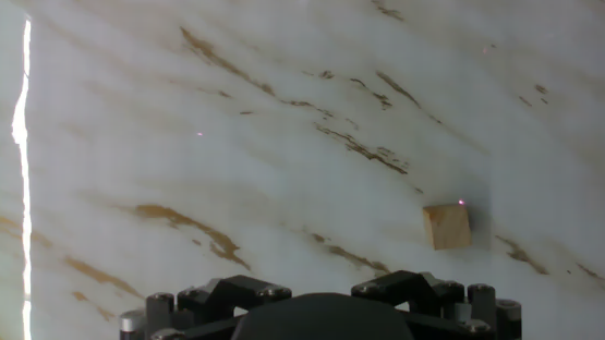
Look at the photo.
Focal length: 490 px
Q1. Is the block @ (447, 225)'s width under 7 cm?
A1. yes

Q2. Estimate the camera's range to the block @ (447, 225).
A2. 39.8 cm

